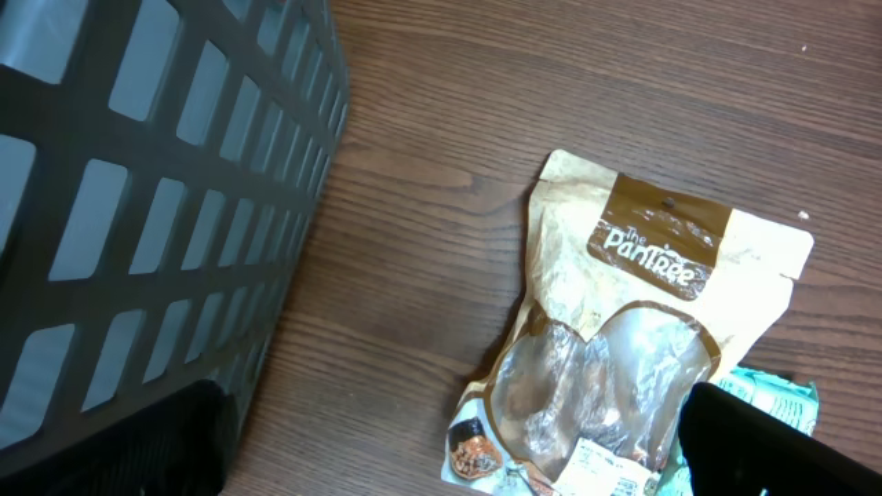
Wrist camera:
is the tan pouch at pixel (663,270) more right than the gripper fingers yep
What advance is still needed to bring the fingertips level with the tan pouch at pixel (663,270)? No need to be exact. 7 inches
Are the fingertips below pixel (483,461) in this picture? nope
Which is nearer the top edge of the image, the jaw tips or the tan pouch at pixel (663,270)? the tan pouch at pixel (663,270)
